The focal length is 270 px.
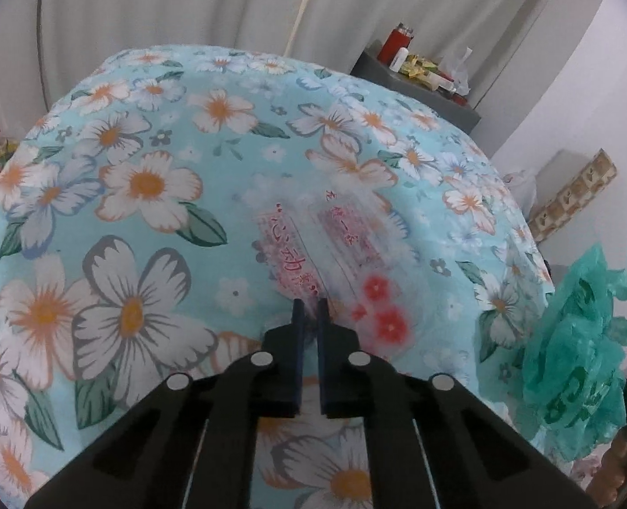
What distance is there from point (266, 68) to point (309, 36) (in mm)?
721

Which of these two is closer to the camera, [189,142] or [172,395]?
[172,395]

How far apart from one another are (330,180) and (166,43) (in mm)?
983

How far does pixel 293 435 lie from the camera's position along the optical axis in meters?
0.09

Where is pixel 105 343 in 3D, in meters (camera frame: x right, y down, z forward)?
(-0.087, 0.039, 0.084)

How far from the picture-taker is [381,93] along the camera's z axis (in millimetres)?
322

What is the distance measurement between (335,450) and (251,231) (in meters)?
0.12

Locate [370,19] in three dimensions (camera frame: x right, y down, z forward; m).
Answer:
(0.206, -0.833, 0.673)

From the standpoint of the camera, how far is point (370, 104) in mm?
281

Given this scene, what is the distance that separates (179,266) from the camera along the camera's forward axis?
0.377ft

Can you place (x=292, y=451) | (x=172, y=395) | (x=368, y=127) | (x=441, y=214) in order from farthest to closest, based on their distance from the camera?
(x=368, y=127) → (x=441, y=214) → (x=292, y=451) → (x=172, y=395)

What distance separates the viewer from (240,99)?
0.20 metres

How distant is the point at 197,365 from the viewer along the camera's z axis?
0.316 ft

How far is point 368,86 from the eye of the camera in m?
0.32

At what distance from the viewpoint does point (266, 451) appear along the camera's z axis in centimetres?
8.7

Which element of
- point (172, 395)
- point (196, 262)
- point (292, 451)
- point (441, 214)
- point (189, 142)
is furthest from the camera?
point (441, 214)

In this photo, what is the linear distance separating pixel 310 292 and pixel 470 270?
133 mm

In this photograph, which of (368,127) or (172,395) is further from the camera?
(368,127)

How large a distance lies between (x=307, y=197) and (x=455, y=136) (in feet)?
1.19

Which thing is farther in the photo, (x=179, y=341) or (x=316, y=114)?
(x=316, y=114)

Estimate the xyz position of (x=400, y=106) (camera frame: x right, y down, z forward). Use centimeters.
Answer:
(12.1, -20.4, 31.8)

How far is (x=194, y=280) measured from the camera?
0.12 metres

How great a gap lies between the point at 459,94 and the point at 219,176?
3.955 ft
